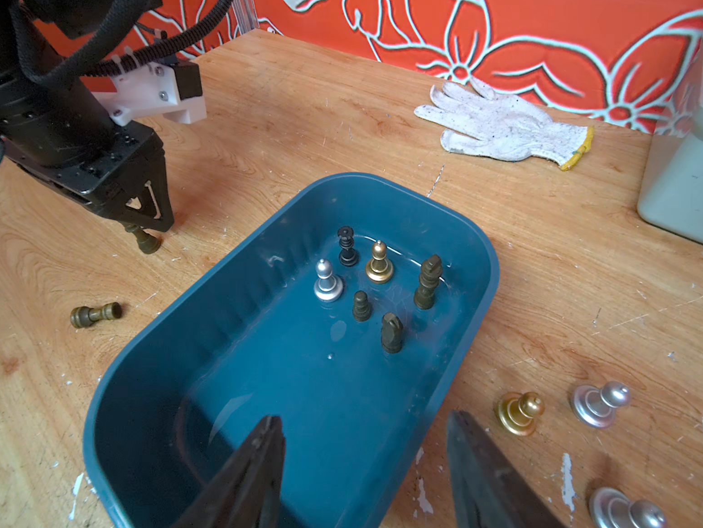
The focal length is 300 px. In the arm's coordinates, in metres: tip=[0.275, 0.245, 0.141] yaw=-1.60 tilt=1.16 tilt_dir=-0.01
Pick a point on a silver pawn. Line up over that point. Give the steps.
Silver pawn: pixel (330, 286)
Where the gripper would land: (373, 478)
Gap right in the image ≈ -0.036 m
Gap up in the image ≈ 0.125 m
Image right, in the arm's axes = (cos(yaw), sin(yaw)) = (cos(-1.60), sin(-1.60)) = (-0.029, -1.000)
Image up, in the arm's axes = (-sin(yaw), cos(yaw)) = (1.000, -0.029)
Move = gap right × image right + gap up × image up = -0.036 × (-0.029, -1.000) + 0.125 × (1.000, -0.029) = (0.126, 0.032) m
New position = tip + move = (0.275, 0.245) + (0.126, 0.032) = (0.401, 0.277) m
Distance to move = √(0.126² + 0.032²) = 0.130 m
Lined up to begin with (within 0.02 m)? 0.130 ≥ 0.02, so no
